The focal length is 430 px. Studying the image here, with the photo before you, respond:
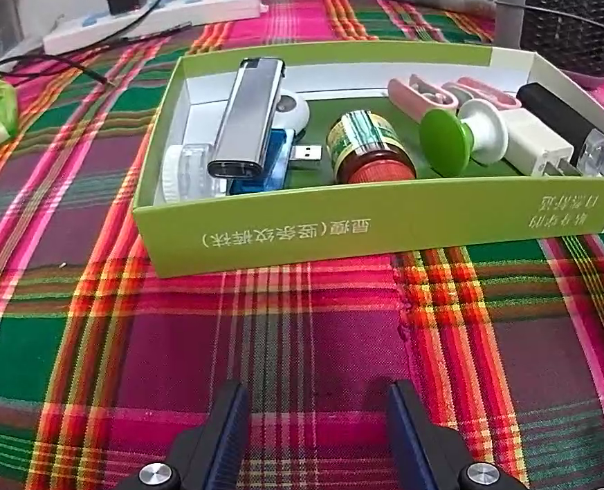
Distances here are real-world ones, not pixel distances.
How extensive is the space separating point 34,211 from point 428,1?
1.541 ft

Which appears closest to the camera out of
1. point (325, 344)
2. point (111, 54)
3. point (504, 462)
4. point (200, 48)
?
point (504, 462)

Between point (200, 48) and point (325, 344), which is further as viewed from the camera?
point (200, 48)

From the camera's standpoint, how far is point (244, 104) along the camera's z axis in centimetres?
18.1

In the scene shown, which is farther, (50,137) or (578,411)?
(50,137)

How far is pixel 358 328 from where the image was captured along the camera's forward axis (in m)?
0.14

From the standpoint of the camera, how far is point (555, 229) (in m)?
0.16

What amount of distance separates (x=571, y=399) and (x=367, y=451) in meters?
0.07

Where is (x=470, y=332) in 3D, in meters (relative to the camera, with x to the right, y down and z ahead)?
(0.058, 0.030, 0.137)

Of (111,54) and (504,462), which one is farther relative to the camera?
(111,54)

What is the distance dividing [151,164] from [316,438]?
4.63 inches

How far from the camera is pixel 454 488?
6.9cm

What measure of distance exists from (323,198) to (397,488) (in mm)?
92

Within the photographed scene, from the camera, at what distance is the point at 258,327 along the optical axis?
0.466 feet

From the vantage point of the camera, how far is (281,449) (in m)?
0.11

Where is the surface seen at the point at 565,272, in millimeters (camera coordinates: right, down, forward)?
(110, 9, 154)

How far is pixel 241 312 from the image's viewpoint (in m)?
0.15

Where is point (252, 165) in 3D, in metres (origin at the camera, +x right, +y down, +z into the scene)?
(-0.019, -0.031, 0.163)

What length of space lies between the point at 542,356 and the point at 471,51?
0.21 m

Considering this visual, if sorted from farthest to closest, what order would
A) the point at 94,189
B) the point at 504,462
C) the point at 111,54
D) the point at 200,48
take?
the point at 111,54
the point at 200,48
the point at 94,189
the point at 504,462

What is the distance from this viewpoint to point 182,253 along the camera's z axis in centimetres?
14.8

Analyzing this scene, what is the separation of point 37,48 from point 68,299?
0.46m

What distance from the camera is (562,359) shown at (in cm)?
12.7
